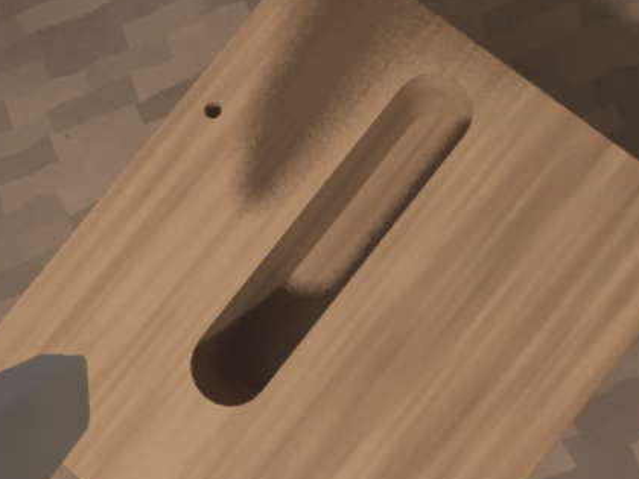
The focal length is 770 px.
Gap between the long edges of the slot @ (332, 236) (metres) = 0.019 m
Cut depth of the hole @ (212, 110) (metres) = 0.006 m
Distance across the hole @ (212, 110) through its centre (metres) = 0.004 m
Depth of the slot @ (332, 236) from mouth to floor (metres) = 0.035 m
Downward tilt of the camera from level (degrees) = 78 deg
